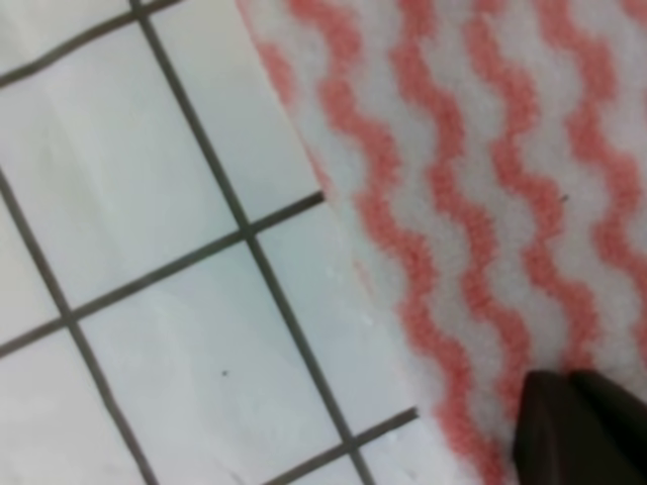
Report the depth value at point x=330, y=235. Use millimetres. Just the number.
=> 123
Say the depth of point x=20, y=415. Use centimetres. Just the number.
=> 12.3
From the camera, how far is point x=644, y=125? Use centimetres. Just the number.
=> 12.1
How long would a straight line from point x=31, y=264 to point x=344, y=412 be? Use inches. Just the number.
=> 2.7
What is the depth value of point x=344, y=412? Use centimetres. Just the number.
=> 12.5
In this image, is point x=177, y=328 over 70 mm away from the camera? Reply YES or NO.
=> YES.
